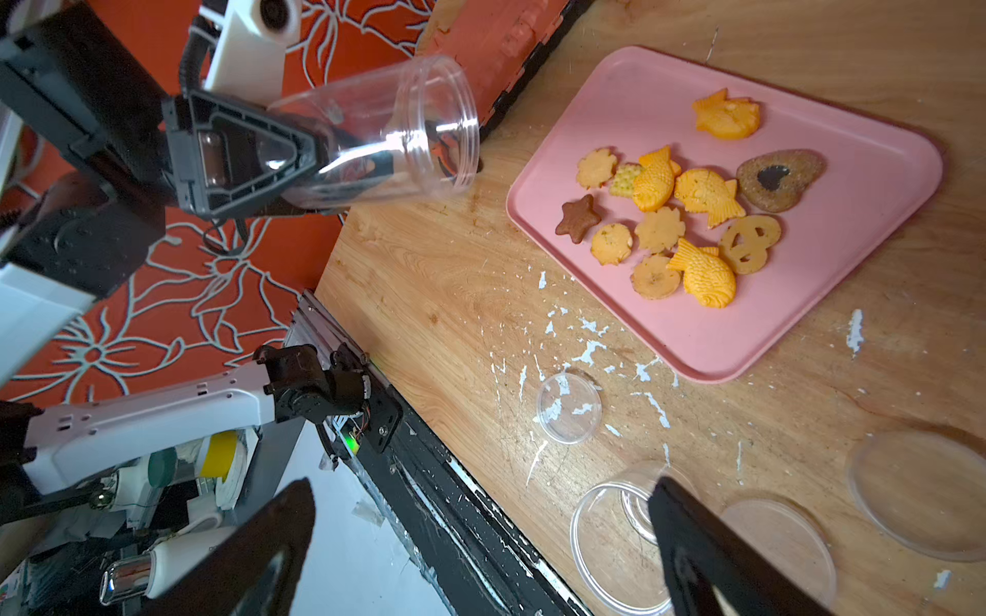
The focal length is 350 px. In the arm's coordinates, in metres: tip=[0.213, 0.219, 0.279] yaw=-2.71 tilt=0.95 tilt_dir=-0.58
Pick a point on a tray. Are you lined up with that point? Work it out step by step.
Tray: at (631, 112)
Going straight down, the gripper lands at: (668, 441)
Error right in the image ≈ 0.010 m, after correcting for the viewing angle (in raw pixels, the point is left of the landing spot)
Error up in the image ≈ 0.317 m
Image right, in the arm's axes = (cos(yaw), sin(yaw)) = (cos(-2.71), sin(-2.71)) = (-0.908, -0.418)
Image up, in the arm's axes = (-sin(yaw), cos(yaw)) = (0.418, -0.908)
Move = error right * image right + error up * image up = 0.010 * (-0.908, -0.418) + 0.317 * (0.418, -0.908) = (0.123, -0.292) m
Target = tip + move = (0.213, 0.219) + (0.123, -0.292) = (0.336, -0.073) m
Length of the move = sqrt(0.123^2 + (-0.292)^2) = 0.317 m
Lined up (within 0.02 m)? 0.317 >= 0.02, so no
